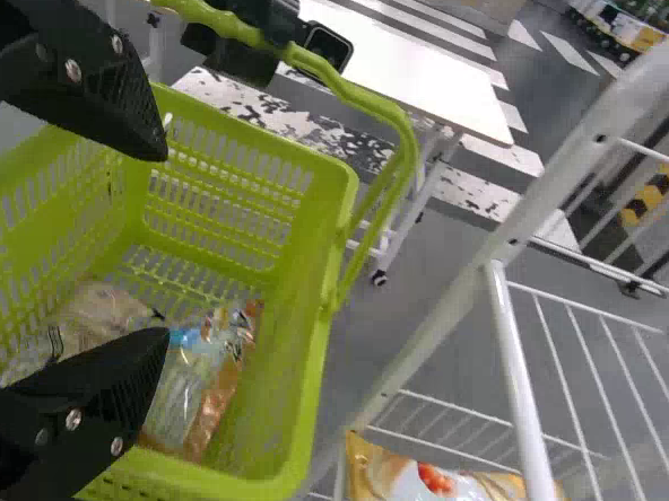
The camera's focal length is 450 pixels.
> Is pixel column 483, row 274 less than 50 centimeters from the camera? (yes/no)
Yes
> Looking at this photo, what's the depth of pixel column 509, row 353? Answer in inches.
It's about 9.3 inches away.
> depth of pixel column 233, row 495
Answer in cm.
Depth: 24.1 centimeters.
